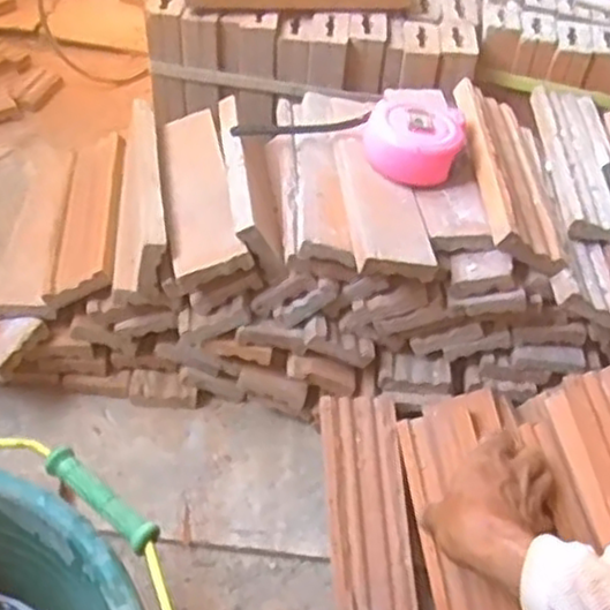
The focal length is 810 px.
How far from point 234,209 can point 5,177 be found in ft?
1.370

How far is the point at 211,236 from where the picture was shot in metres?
0.660

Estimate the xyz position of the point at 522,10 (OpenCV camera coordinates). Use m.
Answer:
(0.236, -0.319, 0.888)

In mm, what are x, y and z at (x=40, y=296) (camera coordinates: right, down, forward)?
(-232, -7, 715)

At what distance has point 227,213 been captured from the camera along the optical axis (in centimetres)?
66.8

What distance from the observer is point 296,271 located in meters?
0.673

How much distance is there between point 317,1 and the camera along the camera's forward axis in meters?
0.843

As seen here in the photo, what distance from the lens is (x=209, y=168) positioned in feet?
2.385

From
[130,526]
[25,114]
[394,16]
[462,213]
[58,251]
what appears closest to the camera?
[130,526]

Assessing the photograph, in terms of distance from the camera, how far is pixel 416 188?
0.691 m

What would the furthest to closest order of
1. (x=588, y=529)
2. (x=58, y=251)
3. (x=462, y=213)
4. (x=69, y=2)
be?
1. (x=69, y=2)
2. (x=58, y=251)
3. (x=462, y=213)
4. (x=588, y=529)

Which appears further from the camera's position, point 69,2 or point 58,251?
point 69,2

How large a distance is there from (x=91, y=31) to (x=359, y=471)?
828 millimetres

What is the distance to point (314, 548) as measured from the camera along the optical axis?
68.2 cm

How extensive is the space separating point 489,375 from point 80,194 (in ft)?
1.429

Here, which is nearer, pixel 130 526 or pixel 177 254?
pixel 130 526

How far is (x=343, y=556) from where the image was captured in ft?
2.113

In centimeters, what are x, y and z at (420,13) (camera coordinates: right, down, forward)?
(12.3, -31.1, 87.4)

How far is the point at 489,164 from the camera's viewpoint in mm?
702

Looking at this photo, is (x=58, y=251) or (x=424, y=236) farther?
(x=58, y=251)

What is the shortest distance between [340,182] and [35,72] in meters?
0.610

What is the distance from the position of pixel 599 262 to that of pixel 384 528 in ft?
0.957

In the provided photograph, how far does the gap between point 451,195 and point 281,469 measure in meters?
0.285
